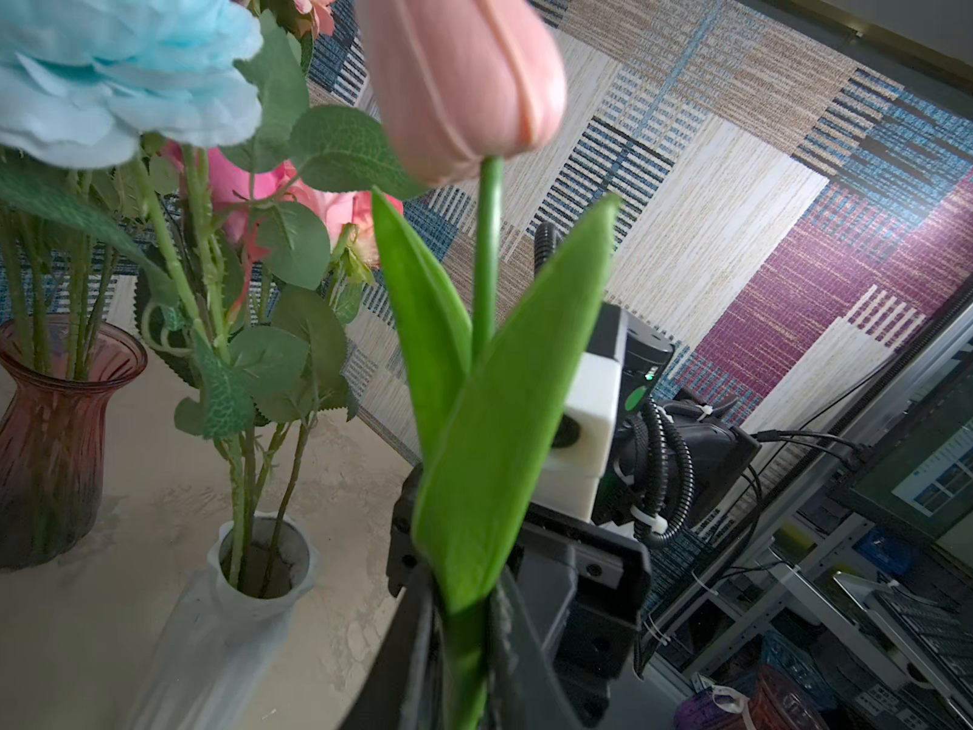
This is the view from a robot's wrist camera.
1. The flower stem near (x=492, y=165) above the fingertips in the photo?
Yes.
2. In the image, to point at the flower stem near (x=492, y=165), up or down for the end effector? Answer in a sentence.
Per the wrist feed, pointing the jaws at the flower stem near (x=492, y=165) needs a move up.
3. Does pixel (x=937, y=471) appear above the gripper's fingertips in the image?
Yes.
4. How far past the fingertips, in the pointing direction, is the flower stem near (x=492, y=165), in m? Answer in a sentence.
Looking down the gripper's axis, the fingertips are behind the flower stem near (x=492, y=165) by 0.018 m.
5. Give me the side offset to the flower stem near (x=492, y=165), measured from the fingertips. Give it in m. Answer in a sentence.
Taken left-right from the claw, the flower stem near (x=492, y=165) is located 0.004 m right.
